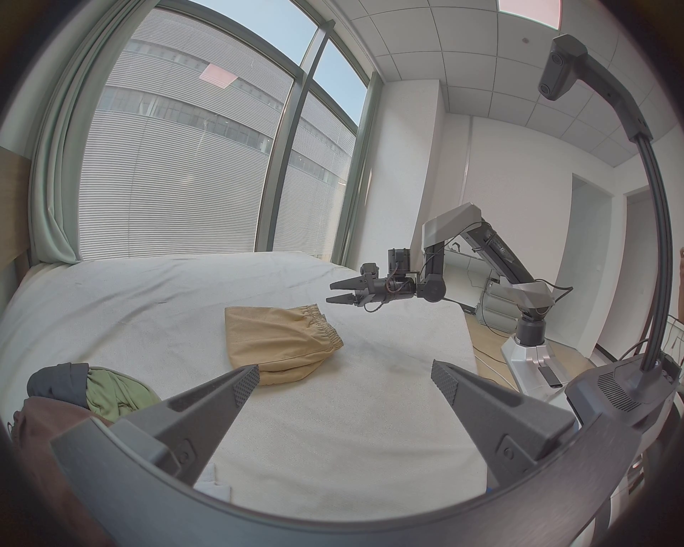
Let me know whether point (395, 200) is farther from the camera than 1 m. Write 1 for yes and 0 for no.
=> 1
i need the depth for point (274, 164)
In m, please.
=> 1.3 m or so.
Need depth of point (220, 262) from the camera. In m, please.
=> I'd estimate 0.9 m.
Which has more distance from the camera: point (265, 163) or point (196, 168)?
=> Point (265, 163), I'd say.
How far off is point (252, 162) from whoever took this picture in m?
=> I'd estimate 1.2 m.
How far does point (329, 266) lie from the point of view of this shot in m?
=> About 1.4 m from the camera.
